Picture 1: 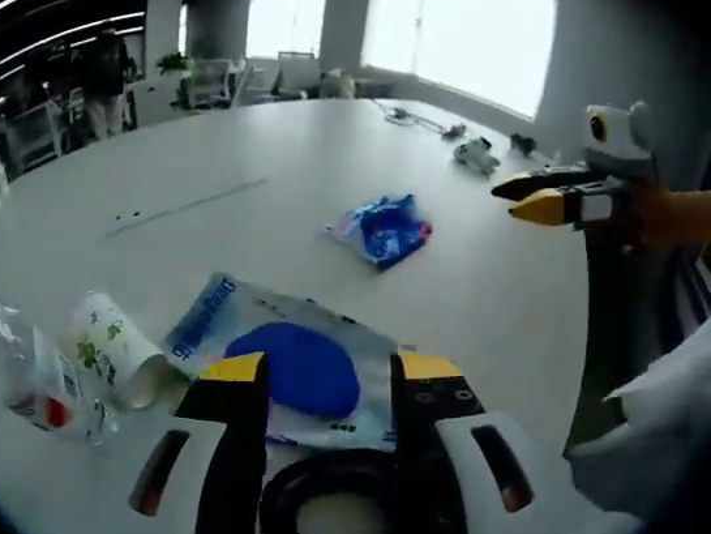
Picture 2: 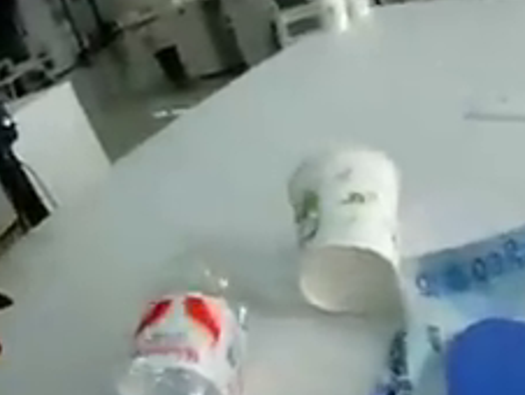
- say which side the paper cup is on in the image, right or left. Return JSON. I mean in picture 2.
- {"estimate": "right"}
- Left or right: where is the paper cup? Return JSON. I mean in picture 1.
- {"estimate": "left"}
